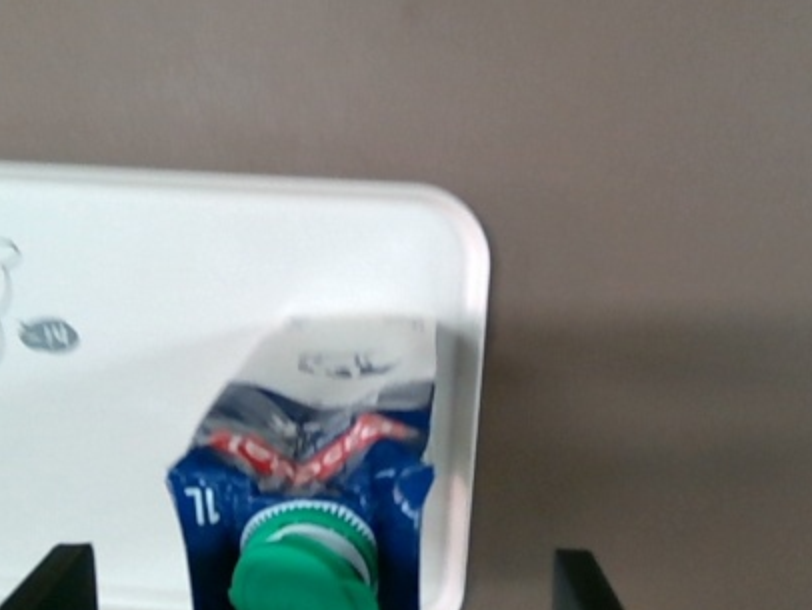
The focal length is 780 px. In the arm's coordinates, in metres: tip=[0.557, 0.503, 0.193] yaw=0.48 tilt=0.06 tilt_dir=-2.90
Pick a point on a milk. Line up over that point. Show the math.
Milk: pixel (309, 555)
Spot straight below the gripper: (332, 565)
Offset right in the image ≈ -0.005 m
Offset up in the image ≈ 0.003 m
Image right, in the arm's axes = (cos(yaw), sin(yaw)) = (cos(0.48), sin(0.48)) = (0.887, 0.462)
Image up, in the arm's axes = (-sin(yaw), cos(yaw)) = (-0.462, 0.887)
Move = offset right * image right + offset up * image up = -0.005 * (0.887, 0.462) + 0.003 * (-0.462, 0.887) = (-0.006, 0.000) m
New position = tip + move = (0.557, 0.503) + (-0.006, 0.000) = (0.551, 0.503) m
Length of the move = sqrt((-0.006)^2 + 0.000^2) = 0.006 m
Lined up to begin with (within 0.02 m)? 0.006 < 0.02, so yes
